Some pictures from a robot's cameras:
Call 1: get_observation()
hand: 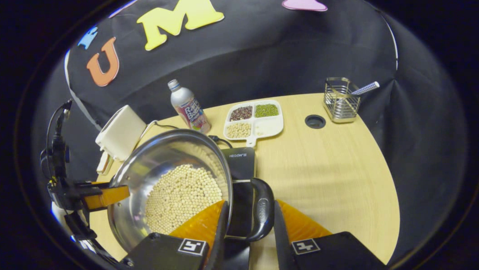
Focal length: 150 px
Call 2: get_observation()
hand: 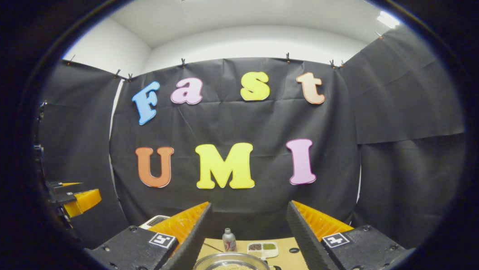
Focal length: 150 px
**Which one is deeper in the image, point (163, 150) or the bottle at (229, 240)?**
Point (163, 150)

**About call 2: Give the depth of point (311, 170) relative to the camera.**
76.3 centimeters

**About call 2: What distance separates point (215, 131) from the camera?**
87.2 centimeters

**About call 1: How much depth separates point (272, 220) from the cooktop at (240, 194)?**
9.3 centimeters

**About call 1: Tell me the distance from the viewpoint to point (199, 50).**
43.4 centimeters

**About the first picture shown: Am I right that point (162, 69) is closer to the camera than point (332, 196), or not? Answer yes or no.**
No

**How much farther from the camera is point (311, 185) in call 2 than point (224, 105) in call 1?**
22.5 centimeters

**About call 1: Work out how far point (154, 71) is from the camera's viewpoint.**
48.8 centimeters

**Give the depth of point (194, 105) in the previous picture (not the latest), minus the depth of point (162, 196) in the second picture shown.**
-42.2 centimeters

